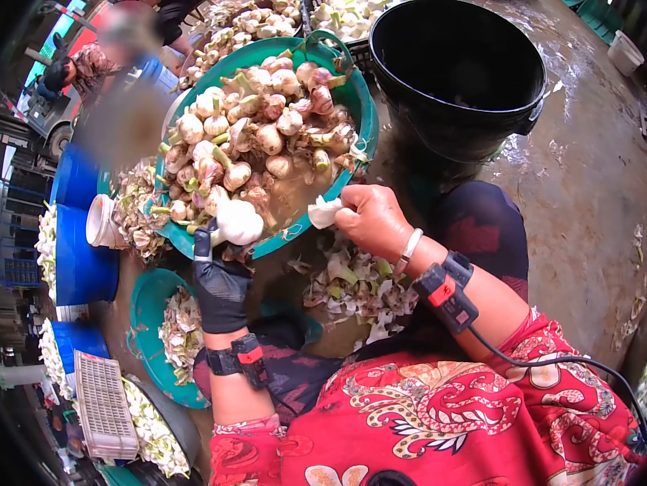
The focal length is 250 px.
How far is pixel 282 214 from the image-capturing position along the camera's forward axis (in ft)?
1.51

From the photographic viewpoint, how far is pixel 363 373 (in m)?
0.28

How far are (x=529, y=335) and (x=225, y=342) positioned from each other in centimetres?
35.9

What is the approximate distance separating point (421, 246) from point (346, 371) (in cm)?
20.9

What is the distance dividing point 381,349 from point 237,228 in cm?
27.3

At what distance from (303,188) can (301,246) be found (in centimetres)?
35.7

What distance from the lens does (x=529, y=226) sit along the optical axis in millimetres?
595

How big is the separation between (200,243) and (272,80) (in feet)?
1.12

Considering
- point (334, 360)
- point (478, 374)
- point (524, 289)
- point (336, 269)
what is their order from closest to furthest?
1. point (478, 374)
2. point (524, 289)
3. point (334, 360)
4. point (336, 269)

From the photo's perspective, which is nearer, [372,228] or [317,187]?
[372,228]

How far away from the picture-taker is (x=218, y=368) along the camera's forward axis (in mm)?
274

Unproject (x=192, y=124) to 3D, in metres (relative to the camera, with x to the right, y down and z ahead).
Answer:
(-0.275, -0.241, 0.419)

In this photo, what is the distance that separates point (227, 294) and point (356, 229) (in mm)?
184

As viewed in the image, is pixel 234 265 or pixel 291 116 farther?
pixel 291 116

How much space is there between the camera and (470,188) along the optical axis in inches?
10.93

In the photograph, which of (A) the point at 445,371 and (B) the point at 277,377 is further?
(B) the point at 277,377

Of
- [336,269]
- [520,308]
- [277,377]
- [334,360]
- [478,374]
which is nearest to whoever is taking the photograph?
[478,374]

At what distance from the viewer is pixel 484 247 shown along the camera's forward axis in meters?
0.25

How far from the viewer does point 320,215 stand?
332 millimetres

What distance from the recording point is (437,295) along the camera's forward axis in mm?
197

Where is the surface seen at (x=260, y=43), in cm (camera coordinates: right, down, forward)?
(-15.9, -46.5, 43.3)

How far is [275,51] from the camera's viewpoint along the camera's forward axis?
446 millimetres

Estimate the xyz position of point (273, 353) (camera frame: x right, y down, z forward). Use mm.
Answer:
(-98, 212, 439)
